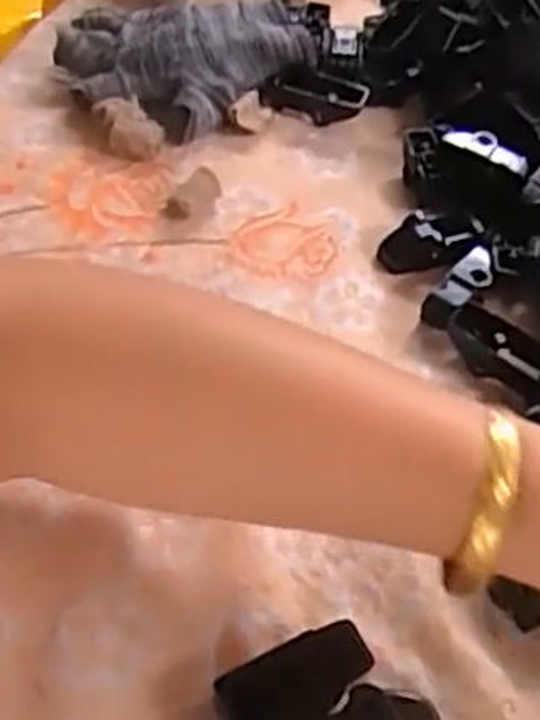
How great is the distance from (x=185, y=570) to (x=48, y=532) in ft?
0.17

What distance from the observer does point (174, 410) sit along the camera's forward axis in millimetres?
272

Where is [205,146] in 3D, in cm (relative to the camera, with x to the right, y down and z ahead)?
(-3.4, -11.1, 47.9)

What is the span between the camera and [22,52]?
51.5 centimetres

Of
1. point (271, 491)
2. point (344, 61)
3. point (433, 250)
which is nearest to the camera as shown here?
point (271, 491)

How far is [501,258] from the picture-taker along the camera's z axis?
0.43 metres

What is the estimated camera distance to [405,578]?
33.8 centimetres

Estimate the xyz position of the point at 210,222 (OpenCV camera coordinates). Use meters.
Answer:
(-0.029, -0.067, 0.447)

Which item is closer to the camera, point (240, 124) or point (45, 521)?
point (45, 521)

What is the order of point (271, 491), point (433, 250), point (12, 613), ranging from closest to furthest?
1. point (271, 491)
2. point (12, 613)
3. point (433, 250)

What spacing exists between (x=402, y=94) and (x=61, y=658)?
1.155ft

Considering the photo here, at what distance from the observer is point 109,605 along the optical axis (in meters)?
0.32

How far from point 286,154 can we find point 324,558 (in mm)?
228

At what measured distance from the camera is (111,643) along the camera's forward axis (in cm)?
31.6

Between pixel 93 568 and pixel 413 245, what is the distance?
210mm

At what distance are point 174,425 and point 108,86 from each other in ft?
0.88

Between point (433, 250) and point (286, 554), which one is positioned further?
point (433, 250)

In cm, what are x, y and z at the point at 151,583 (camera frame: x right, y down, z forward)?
(-4.1, 7.8, 33.1)

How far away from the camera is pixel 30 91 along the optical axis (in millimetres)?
497

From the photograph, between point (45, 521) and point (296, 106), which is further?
point (296, 106)

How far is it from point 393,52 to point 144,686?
357mm

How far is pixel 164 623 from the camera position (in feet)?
1.06

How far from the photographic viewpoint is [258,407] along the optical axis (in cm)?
27.1
